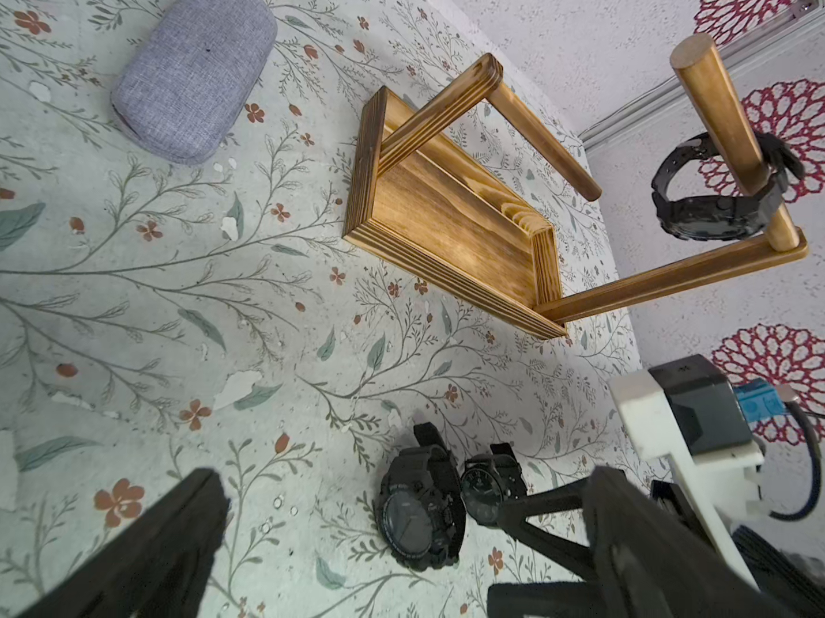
(1) If you index the photo as a matrix with rows counted from the top, does the watch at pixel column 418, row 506 sit in an earlier row than the round bar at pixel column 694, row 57?
Solution: no
(2) If the wrist rolled 180 degrees so the camera is upside down, would the round bar show up to the right or left of the watch?
Solution: left
(3) Which direction should the watch be nudged, left or right, to bring it sideways toward the round bar in the picture?
Solution: right
(4) With image rows numbered from the top starting at zero, is the row number of the watch larger than that of the round bar?
Solution: yes
